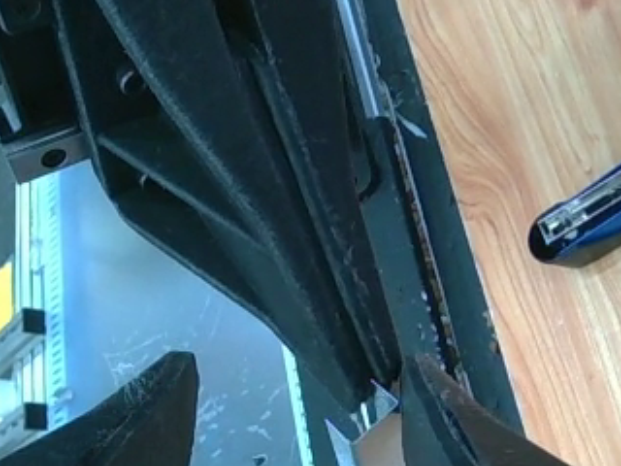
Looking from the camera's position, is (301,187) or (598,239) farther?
(598,239)

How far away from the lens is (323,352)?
147mm

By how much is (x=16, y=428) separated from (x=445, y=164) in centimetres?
57.0

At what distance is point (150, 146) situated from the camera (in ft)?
0.535

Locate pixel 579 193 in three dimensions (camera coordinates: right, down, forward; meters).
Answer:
(0.129, -0.019, 0.361)

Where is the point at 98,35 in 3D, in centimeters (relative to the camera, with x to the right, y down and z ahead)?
(-4.1, -3.8, 14.7)

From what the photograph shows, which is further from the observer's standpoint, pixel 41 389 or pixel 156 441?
pixel 41 389

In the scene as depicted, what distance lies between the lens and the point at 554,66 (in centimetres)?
42.0

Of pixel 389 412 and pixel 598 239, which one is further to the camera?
pixel 598 239

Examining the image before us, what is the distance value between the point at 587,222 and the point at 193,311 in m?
0.367

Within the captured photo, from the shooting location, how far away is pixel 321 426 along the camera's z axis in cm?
48.8

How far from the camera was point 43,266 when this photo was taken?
88.7cm

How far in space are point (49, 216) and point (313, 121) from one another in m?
0.828

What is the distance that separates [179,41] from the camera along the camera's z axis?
12.9 cm

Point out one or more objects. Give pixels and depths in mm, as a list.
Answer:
- staple strip (373, 457): 145 mm

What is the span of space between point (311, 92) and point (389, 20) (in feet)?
1.376

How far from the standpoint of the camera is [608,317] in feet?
1.192

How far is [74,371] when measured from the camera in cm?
77.5
